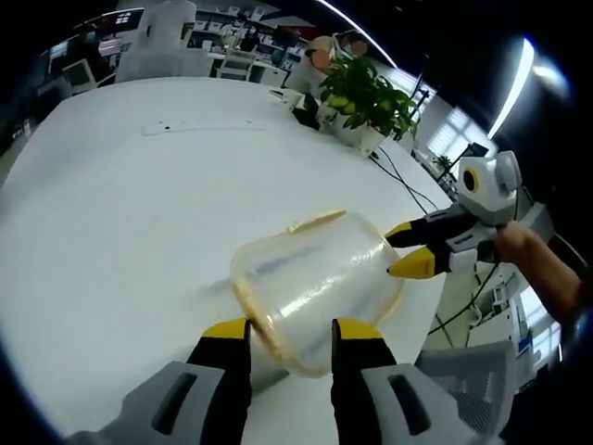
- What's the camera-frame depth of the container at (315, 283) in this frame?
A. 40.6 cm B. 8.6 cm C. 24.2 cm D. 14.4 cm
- D.
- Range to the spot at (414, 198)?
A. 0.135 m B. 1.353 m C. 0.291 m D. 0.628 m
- D.
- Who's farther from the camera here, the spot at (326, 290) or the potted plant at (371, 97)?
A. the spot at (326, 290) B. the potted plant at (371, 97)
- B.
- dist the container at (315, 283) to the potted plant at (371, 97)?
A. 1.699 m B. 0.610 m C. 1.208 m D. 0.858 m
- B.
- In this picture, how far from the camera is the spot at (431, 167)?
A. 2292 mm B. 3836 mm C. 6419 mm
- A.
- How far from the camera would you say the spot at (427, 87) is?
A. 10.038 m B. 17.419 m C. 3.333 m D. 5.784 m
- C.
